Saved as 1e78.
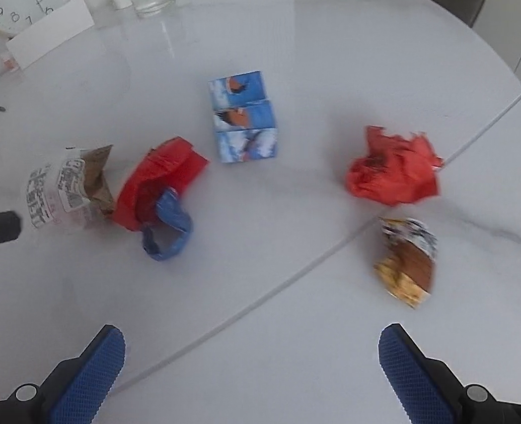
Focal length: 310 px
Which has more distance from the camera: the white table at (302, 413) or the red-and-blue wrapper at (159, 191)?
The red-and-blue wrapper.

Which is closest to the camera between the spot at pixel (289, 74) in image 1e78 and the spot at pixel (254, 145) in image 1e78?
The spot at pixel (254, 145) in image 1e78.

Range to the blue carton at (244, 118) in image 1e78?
~10 inches.

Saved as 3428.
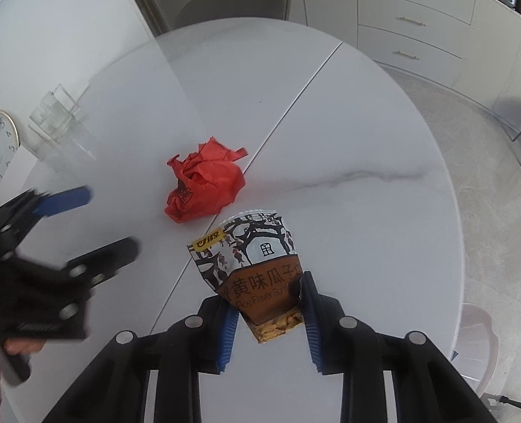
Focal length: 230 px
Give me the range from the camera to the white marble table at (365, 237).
~7 inches.

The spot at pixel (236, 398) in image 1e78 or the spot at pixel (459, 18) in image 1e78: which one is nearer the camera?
The spot at pixel (236, 398) in image 1e78.

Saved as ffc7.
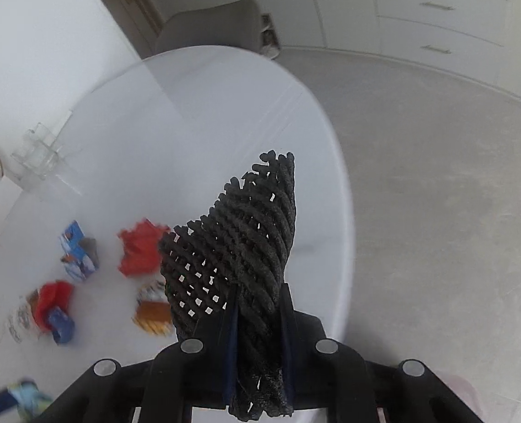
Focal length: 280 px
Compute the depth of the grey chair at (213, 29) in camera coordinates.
~25 inches.

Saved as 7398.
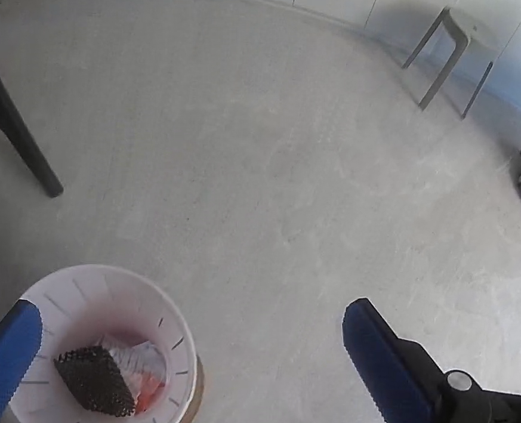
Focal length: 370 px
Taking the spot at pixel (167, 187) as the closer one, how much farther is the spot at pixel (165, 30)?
~15 inches.

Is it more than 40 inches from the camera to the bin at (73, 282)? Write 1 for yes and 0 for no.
0

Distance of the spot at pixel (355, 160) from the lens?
~52 inches.

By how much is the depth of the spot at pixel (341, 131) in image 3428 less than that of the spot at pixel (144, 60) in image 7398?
45 inches.

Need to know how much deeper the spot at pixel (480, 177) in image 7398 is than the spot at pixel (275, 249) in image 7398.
~15 inches.

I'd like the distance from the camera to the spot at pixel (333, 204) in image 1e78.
~10 inches.

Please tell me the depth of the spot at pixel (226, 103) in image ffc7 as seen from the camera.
~18 inches.

